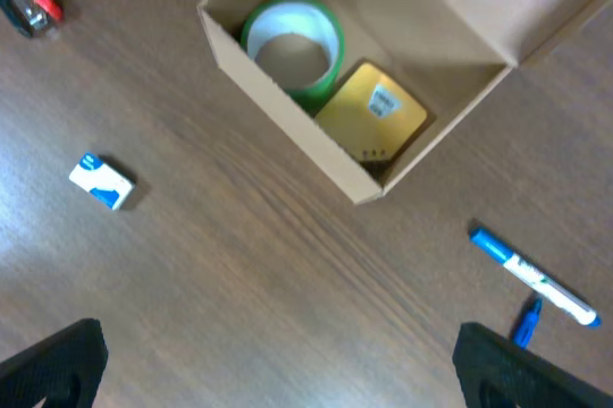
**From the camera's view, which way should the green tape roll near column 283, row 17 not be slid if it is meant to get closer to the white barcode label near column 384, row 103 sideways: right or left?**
left

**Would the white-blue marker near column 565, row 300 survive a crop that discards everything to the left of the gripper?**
yes

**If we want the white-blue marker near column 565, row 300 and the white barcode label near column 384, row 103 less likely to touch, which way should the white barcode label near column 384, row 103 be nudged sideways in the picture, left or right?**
left

